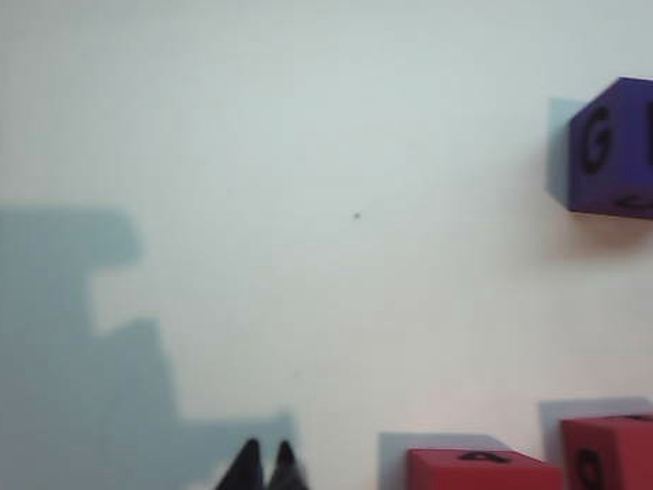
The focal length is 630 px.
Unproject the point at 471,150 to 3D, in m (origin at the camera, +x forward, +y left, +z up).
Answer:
(0.320, -0.074, 0.048)

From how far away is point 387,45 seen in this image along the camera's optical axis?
32.7 centimetres

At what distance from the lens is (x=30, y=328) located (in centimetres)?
29.0

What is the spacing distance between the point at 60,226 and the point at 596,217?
0.260 meters

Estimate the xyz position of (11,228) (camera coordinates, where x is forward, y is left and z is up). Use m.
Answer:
(0.297, 0.146, 0.008)

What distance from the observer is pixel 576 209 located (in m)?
0.313

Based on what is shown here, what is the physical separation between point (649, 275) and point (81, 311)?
27.1cm

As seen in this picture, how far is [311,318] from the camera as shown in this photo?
300 mm

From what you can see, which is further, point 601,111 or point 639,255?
point 639,255

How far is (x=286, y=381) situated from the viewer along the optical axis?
0.964ft

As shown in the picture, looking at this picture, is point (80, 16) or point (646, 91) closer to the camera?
point (646, 91)

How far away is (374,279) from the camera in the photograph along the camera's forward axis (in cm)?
30.5

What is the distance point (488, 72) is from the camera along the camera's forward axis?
12.94 inches

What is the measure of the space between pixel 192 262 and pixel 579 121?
7.94 inches

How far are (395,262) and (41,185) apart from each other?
0.566 feet

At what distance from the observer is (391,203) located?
0.312m

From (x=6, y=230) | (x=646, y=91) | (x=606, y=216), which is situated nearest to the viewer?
(x=646, y=91)

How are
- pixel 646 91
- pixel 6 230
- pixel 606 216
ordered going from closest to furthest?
1. pixel 646 91
2. pixel 6 230
3. pixel 606 216

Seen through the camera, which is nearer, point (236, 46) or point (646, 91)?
point (646, 91)

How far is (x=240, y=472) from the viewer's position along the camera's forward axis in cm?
8.9

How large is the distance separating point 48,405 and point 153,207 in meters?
0.098

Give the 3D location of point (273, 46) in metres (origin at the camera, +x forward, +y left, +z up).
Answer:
(0.323, 0.027, 0.102)

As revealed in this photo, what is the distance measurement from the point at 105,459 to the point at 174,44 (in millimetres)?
200
